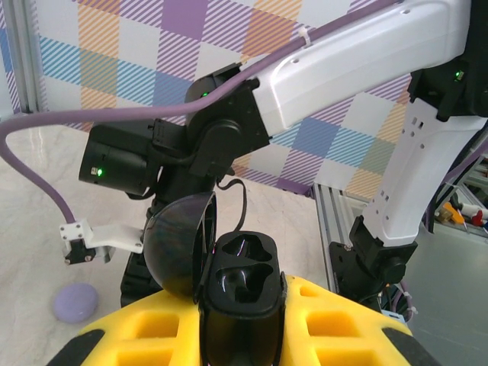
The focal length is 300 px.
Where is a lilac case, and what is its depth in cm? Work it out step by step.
Position in the image: (75, 303)
Edge pixels: (75, 283), (75, 323)
Size in the image = 323 - 283 = 40 px
Actual size ≈ 4.8 cm
Depth = focal length * actual size / size in the image = 300 * 4.8 / 40 = 36.0 cm
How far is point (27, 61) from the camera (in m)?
0.66
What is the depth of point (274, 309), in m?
0.07
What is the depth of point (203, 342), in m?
0.07
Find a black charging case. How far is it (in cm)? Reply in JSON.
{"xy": [242, 293], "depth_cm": 7.7}
